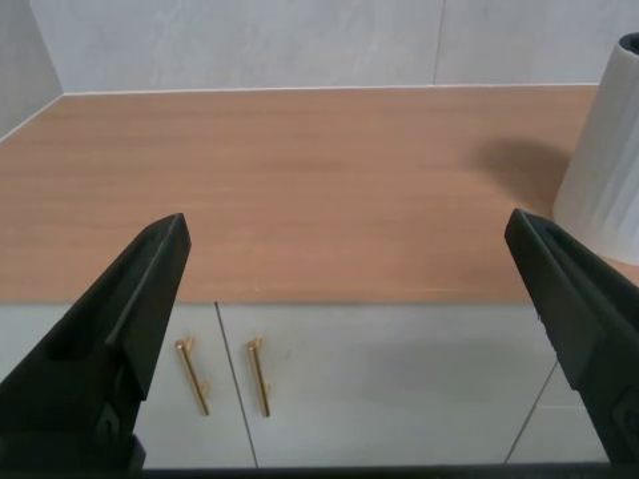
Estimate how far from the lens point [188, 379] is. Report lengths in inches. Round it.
~20 inches.

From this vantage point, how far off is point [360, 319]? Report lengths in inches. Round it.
~18 inches.

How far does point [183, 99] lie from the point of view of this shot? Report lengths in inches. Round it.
~35 inches.

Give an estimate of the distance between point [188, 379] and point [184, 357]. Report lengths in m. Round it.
~0.04 metres.

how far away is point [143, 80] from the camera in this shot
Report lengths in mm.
~901 millimetres.

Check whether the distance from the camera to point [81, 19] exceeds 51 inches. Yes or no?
No.

